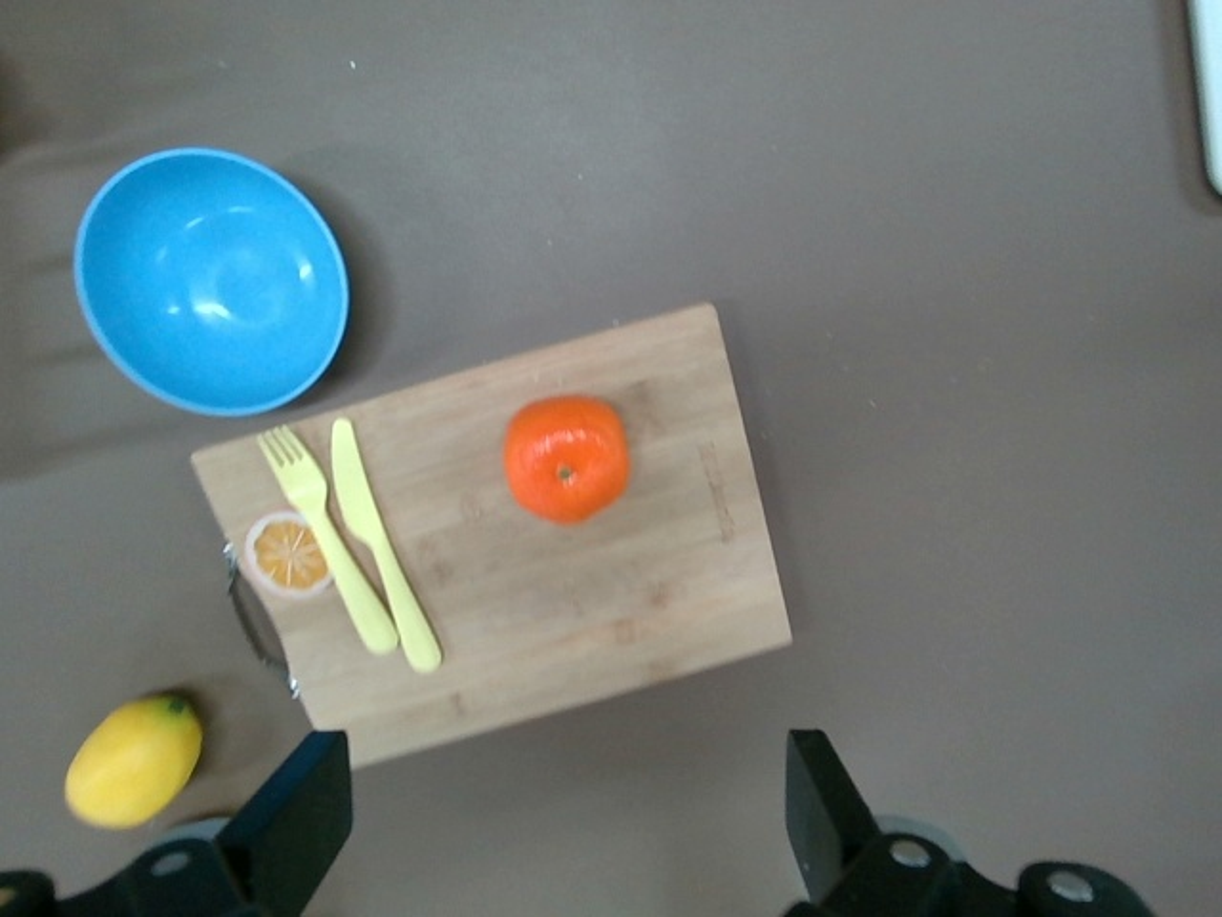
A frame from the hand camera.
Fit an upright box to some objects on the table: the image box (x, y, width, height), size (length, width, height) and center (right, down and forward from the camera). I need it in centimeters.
- blue bowl: [74, 149, 275, 267]; [13.0, 12.9, 5.2]; [-20.9, -9.4, 40.8] cm
- yellow lemon: [65, 693, 137, 136]; [7.3, 6.5, 5.4]; [-29.9, 18.7, 47.2] cm

